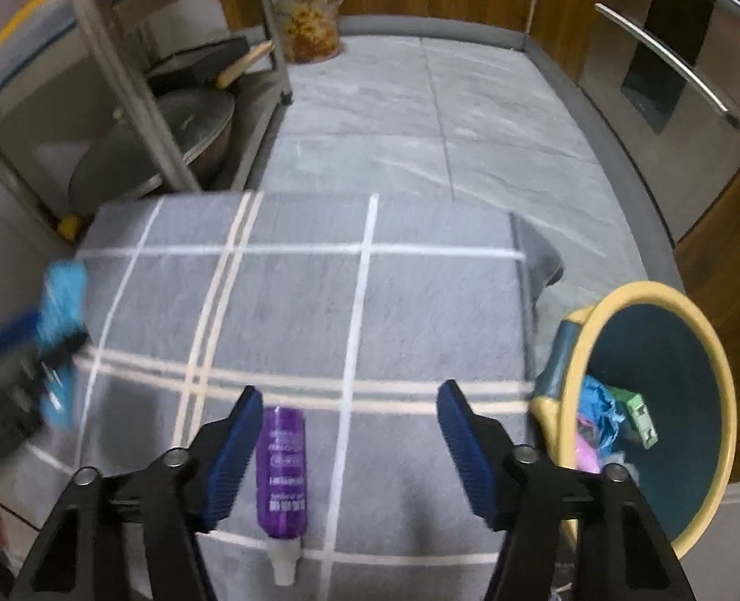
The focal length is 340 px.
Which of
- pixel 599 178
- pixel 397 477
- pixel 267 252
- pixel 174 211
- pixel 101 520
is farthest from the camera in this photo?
pixel 599 178

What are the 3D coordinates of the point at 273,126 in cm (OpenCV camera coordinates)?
(-24.3, -45.1, 75.2)

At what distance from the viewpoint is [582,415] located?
0.30 m

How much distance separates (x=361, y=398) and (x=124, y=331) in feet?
0.77

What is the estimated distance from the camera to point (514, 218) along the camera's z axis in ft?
0.98

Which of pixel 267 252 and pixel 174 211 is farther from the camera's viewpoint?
pixel 174 211

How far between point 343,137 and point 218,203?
1.613 ft

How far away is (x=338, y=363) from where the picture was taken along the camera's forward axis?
24.6cm

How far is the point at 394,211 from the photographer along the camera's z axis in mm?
306

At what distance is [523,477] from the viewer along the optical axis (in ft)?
0.22

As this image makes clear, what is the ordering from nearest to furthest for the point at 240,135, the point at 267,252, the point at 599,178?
the point at 267,252
the point at 240,135
the point at 599,178

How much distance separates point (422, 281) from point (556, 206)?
53.1 cm

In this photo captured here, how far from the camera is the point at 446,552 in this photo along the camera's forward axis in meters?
0.18

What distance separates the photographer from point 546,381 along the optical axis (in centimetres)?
21.1

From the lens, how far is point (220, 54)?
0.50 meters

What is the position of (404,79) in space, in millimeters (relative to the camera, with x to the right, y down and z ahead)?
(114, -666, 851)

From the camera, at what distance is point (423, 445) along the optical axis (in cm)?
21.6

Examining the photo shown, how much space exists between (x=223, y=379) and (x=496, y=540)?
0.24 m

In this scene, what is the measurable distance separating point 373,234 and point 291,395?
15.5 cm

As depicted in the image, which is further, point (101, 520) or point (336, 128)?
point (336, 128)

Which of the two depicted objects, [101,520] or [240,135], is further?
[240,135]

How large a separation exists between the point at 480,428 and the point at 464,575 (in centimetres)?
18.0

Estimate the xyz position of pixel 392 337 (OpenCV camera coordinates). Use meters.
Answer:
(0.017, 0.028, 0.254)
